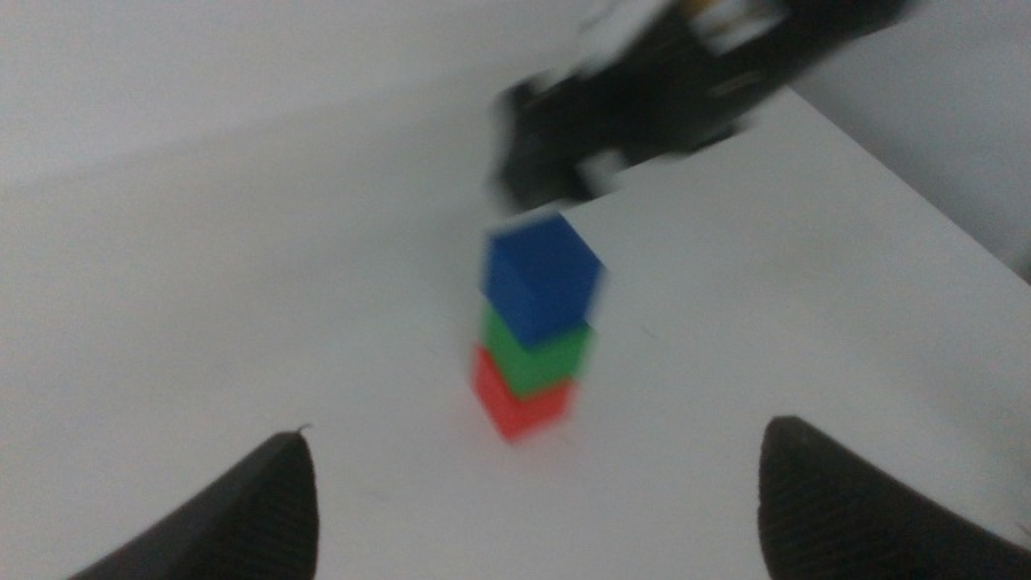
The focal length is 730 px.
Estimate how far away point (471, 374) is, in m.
0.53
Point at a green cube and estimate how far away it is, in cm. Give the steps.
Location: (542, 364)
Opposite edges: (489, 349), (581, 366)
Size in pixels = √((581 - 489)² + (366 - 349)²) = 94 px
Physical size ≈ 5.9 cm
Distance = focal length × physical size / size in pixels = 730 × 5.9 / 94 = 45.8 cm
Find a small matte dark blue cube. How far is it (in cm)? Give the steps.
Location: (542, 263)
Opposite edges: (490, 301), (593, 254)
Size in pixels = √((593 - 490)² + (301 - 254)²) = 113 px
Physical size ≈ 6.8 cm
Distance = focal length × physical size / size in pixels = 730 × 6.8 / 113 = 43.9 cm
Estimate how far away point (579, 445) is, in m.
0.50
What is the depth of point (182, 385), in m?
0.50
